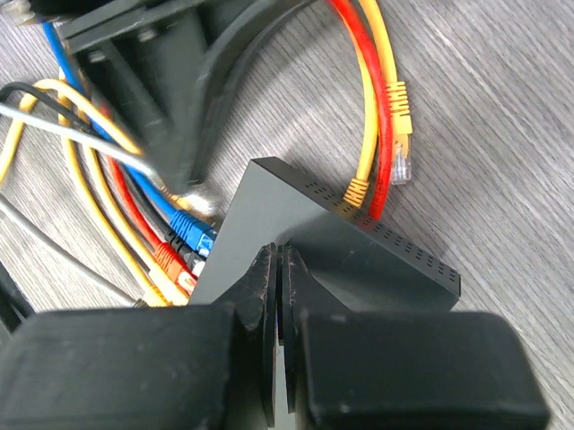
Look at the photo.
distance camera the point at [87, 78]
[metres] Around 0.149 m.
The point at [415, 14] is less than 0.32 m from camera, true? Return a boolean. True
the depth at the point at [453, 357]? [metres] Around 0.032 m.
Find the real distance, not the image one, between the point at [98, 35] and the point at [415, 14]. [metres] Around 0.129 m.
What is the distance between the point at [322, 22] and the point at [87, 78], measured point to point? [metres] Around 0.108 m.
